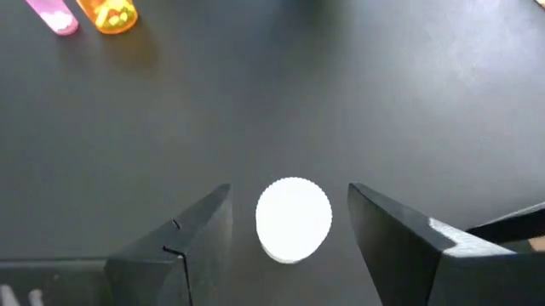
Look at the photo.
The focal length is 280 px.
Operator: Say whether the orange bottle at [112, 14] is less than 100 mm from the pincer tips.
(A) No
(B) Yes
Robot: A
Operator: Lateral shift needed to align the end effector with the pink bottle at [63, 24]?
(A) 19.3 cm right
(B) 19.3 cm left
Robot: B
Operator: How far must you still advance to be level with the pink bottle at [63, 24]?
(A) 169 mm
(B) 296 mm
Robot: A
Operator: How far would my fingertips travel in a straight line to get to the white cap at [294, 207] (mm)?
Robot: 10 mm.
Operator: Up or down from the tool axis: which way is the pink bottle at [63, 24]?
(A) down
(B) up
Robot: B
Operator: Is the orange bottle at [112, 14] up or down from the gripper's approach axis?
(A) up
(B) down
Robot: A
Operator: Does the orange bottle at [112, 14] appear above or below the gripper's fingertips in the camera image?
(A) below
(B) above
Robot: B
